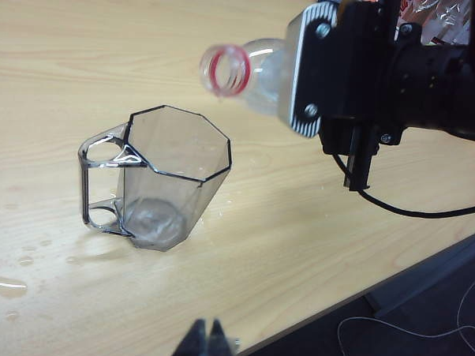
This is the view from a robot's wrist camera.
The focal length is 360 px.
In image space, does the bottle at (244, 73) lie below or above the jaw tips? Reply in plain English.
In the photo, the bottle at (244, 73) is above the jaw tips.
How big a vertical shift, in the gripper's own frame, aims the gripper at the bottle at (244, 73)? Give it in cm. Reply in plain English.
The bottle at (244, 73) is 2.9 cm up.
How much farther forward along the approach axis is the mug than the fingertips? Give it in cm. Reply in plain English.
Roughly 22.3 cm ahead of the tips.
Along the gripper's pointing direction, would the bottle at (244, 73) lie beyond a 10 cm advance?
yes
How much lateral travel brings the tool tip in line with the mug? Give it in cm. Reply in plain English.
Close to 5.3 cm to the left.
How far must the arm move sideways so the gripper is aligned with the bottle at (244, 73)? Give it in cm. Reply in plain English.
0.8 cm to the right, more or less.
